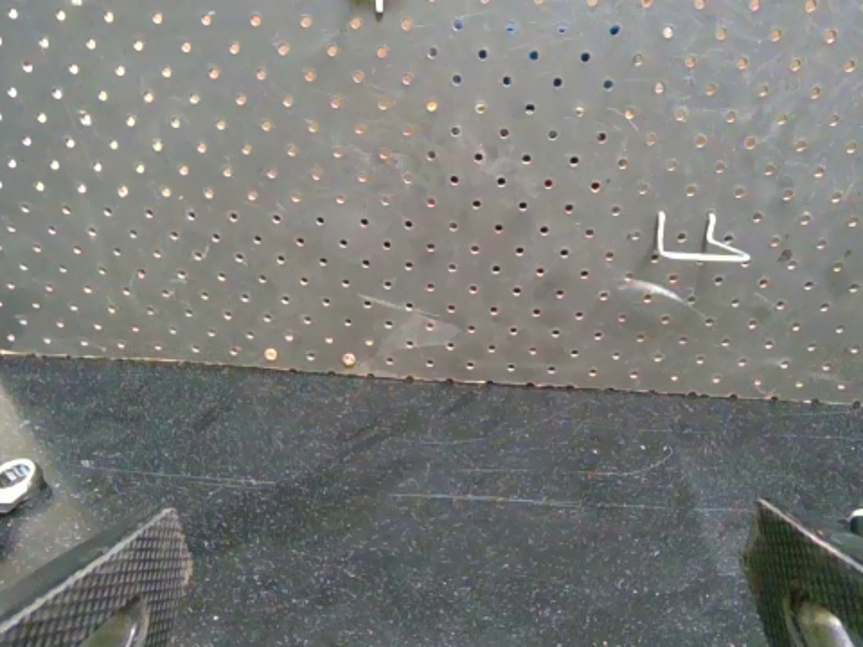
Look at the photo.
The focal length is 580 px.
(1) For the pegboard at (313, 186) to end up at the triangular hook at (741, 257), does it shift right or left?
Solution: Right.
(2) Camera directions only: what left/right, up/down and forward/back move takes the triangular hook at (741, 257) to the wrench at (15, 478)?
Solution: 38.3 cm to the left, then 11.6 cm down, then 0.6 cm back.
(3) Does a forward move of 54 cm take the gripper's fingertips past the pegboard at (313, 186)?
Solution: Yes.
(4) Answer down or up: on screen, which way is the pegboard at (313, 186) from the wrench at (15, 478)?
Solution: Up.
